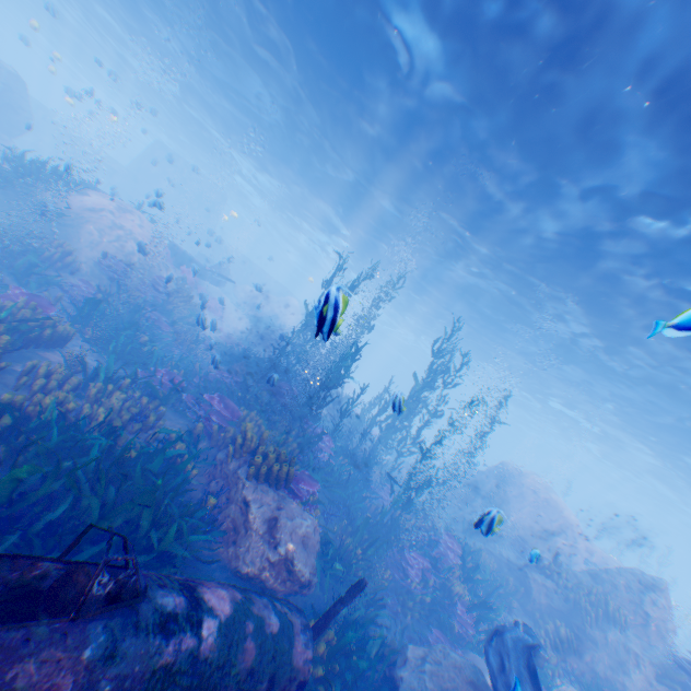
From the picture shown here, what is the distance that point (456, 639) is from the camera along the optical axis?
32.8 feet

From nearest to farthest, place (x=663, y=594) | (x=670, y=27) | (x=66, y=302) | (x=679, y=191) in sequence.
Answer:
(x=670, y=27) → (x=679, y=191) → (x=66, y=302) → (x=663, y=594)

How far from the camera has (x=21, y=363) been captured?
7.33 metres

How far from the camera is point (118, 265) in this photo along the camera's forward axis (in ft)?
45.3

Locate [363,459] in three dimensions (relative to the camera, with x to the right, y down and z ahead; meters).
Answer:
(0.77, 4.96, 15.23)

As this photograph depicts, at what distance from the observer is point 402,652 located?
7.11 meters

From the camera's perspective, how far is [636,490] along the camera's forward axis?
43.0 metres

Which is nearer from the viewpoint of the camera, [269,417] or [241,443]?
[241,443]

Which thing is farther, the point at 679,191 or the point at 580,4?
the point at 679,191

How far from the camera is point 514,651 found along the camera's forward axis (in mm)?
6769

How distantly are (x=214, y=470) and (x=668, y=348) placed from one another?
59.4 ft

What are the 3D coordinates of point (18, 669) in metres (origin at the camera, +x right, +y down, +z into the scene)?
(-2.06, 2.04, 2.20)

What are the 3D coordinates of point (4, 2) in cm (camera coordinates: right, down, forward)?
(-3818, -3842, 3890)

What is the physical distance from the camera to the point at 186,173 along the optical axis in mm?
39451

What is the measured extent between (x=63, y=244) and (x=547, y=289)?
66.5 feet

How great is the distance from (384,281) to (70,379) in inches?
1218

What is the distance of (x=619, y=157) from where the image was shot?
30.1 feet

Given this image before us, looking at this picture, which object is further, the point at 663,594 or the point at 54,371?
the point at 663,594

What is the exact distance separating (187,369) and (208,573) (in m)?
8.01

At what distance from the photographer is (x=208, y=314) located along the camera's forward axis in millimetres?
24252

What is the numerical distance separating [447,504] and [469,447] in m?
12.4

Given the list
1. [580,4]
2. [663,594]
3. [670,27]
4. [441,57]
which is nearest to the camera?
[670,27]

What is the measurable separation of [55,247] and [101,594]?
13.4 metres
